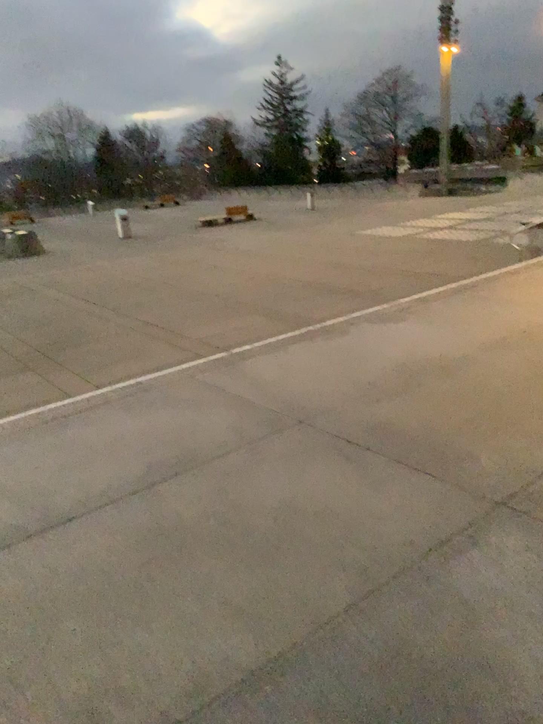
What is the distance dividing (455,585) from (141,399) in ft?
9.40

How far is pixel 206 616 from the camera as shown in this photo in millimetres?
2240

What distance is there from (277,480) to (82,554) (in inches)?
40.4

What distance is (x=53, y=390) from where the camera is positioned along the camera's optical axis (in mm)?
4895

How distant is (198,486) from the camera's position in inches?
125

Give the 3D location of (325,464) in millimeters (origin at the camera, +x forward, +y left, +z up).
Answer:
(3307, -302, -604)

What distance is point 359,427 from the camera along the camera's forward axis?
147 inches

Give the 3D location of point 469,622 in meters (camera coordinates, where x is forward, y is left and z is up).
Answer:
(2.09, -0.69, -0.93)

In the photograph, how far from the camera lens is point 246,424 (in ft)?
12.8

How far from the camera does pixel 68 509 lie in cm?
307

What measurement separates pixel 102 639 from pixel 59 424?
2247 millimetres

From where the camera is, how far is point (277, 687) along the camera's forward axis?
1902 mm

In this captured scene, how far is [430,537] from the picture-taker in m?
2.57

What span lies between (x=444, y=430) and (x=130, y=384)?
254cm

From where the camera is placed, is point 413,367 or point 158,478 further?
point 413,367

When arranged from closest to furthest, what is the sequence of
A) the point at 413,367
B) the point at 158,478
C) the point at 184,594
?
the point at 184,594, the point at 158,478, the point at 413,367

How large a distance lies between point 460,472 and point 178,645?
166 centimetres

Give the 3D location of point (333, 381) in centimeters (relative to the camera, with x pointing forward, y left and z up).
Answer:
(453, -48, -21)

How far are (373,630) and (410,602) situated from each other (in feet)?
0.64

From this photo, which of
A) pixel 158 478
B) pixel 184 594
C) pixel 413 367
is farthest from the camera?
pixel 413 367

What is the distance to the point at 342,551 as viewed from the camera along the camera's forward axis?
2.54 meters
